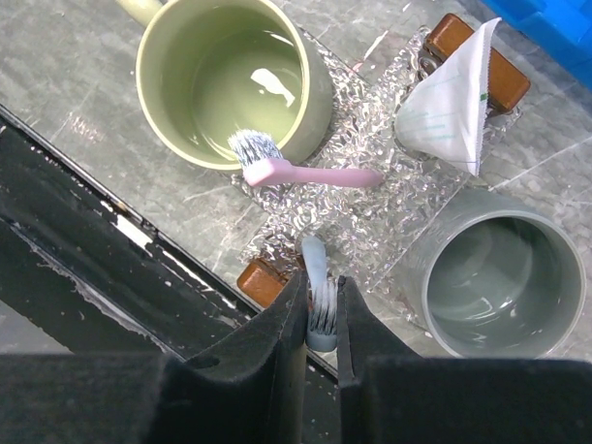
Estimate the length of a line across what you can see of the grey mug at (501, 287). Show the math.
Physical size ≈ 9.6 cm
Edge pixels: (427, 229), (564, 337)
Size in the image = √((564 - 427)² + (337 - 229)²) = 174 px
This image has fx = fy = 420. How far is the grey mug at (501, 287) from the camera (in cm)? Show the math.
Distance from the camera = focal length · physical size / size in the image = 420 · 9.6 / 174 = 23.2 cm
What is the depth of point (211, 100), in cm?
29.9
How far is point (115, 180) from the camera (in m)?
0.315
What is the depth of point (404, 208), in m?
0.245
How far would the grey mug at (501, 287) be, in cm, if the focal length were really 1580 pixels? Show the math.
Distance from the camera = focal length · physical size / size in the image = 1580 · 9.6 / 174 = 87.2 cm
